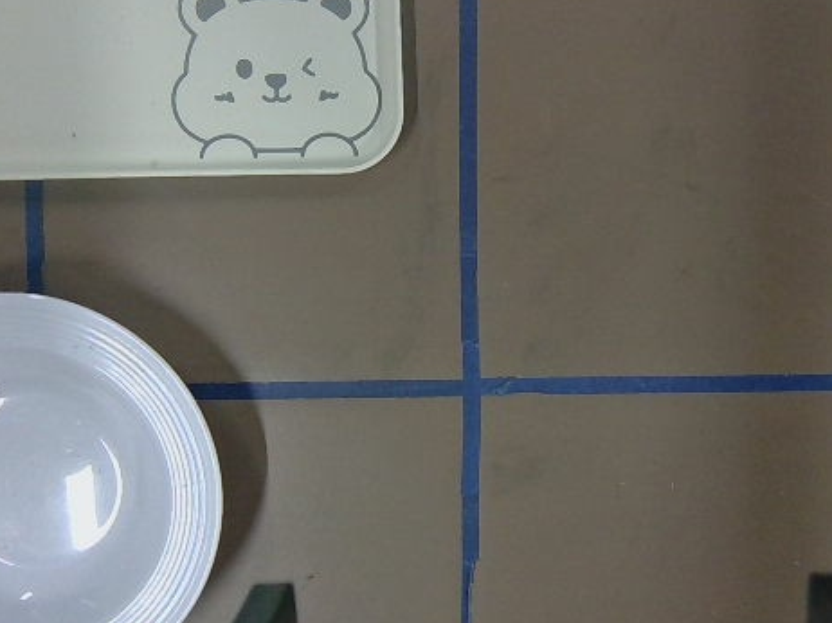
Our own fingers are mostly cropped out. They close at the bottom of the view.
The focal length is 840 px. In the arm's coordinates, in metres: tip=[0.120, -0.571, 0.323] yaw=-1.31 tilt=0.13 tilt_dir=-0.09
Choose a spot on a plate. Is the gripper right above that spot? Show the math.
Plate: at (62, 476)
Spot straight below the gripper: (482, 402)
Gap right in the image ~ -0.238 m
Gap up in the image ~ -0.036 m
Image right, in the arm's axes = (cos(yaw), sin(yaw)) = (cos(-1.31), sin(-1.31)) = (0.258, -0.966)
Image up, in the arm's axes = (-sin(yaw), cos(yaw)) = (0.966, 0.258)
Move = gap right * image right + gap up * image up = -0.238 * (0.258, -0.966) + (-0.036) * (0.966, 0.258) = (-0.096, 0.221) m
New position = tip + move = (0.120, -0.571) + (-0.096, 0.221) = (0.024, -0.350) m
Length of the move = sqrt((-0.096)**2 + 0.221**2) = 0.241 m
Lined up (within 0.02 m)? 0.241 >= 0.02, so no
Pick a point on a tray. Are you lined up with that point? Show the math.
Tray: at (159, 17)
Spot straight below the gripper: (482, 402)
Gap right in the image ~ -0.176 m
Gap up in the image ~ 0.220 m
Image right, in the arm's axes = (cos(yaw), sin(yaw)) = (cos(-1.31), sin(-1.31)) = (0.258, -0.966)
Image up, in the arm's axes = (-sin(yaw), cos(yaw)) = (0.966, 0.258)
Move = gap right * image right + gap up * image up = -0.176 * (0.258, -0.966) + 0.220 * (0.966, 0.258) = (0.167, 0.227) m
New position = tip + move = (0.120, -0.571) + (0.167, 0.227) = (0.287, -0.344) m
Length of the move = sqrt(0.167**2 + 0.227**2) = 0.282 m
Lined up (within 0.02 m)? 0.282 >= 0.02, so no
